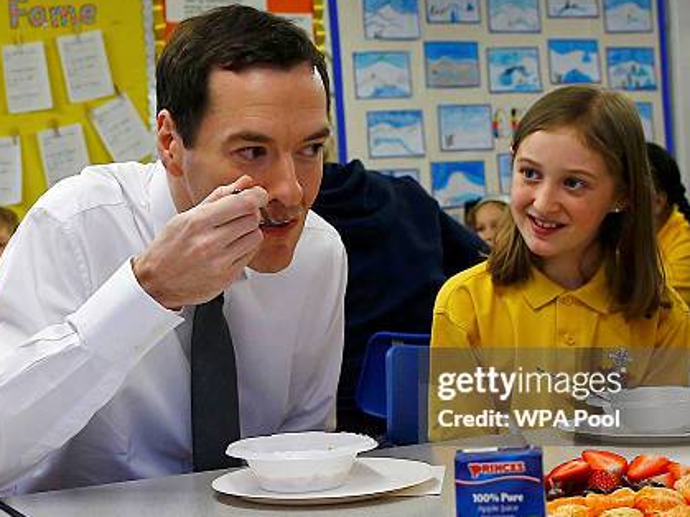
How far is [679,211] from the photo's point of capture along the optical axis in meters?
3.94

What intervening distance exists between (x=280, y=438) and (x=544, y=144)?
3.73ft

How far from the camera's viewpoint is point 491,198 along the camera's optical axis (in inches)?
274

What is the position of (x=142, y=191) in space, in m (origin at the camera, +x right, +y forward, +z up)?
(-0.32, 1.93, 0.11)

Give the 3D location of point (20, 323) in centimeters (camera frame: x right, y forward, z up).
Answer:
(-47, 176, -9)

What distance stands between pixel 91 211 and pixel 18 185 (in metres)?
4.28

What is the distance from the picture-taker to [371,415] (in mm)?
3021

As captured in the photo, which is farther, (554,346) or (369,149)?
(369,149)

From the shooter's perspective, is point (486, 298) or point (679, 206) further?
point (679, 206)

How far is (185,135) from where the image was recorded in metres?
1.78

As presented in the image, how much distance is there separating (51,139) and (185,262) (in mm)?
4718

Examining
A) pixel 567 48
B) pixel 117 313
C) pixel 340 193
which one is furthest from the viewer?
pixel 567 48

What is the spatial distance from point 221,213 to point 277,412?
1.89ft

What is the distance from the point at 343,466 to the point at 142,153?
4.89 metres

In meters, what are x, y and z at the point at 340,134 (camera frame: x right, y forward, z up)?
(-0.03, 6.81, 0.69)

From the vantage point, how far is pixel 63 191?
190 centimetres

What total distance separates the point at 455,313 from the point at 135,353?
3.21 feet

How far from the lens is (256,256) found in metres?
1.74

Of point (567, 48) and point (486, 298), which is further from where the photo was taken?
point (567, 48)

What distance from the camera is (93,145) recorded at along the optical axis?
6121mm

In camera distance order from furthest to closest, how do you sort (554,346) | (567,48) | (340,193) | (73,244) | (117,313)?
(567,48), (340,193), (554,346), (73,244), (117,313)

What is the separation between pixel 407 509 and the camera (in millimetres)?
1379

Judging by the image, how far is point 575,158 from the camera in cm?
248
